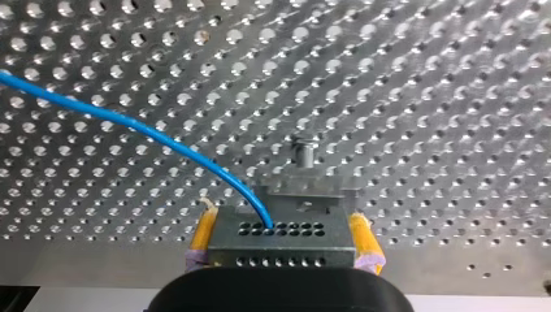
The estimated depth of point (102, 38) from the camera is 245mm.
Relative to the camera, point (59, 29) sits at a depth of 243mm.
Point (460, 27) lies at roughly 225mm from the camera.
